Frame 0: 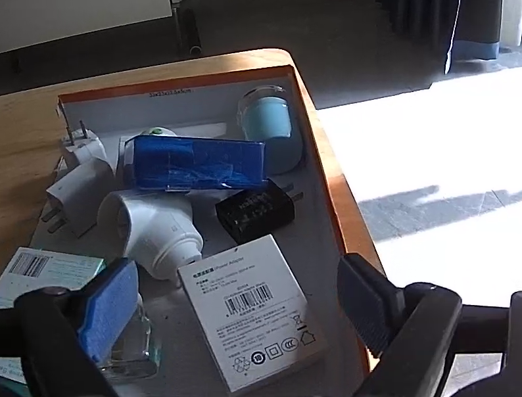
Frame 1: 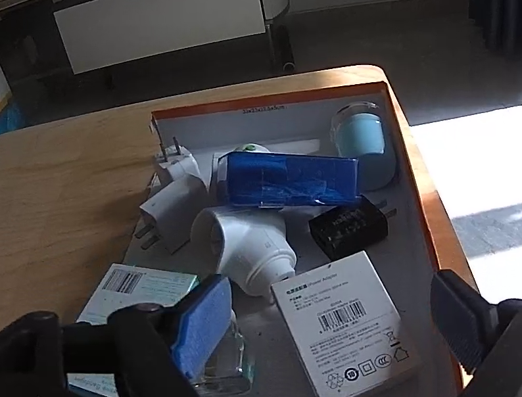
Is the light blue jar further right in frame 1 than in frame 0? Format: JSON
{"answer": "yes"}
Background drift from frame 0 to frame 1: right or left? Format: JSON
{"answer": "right"}
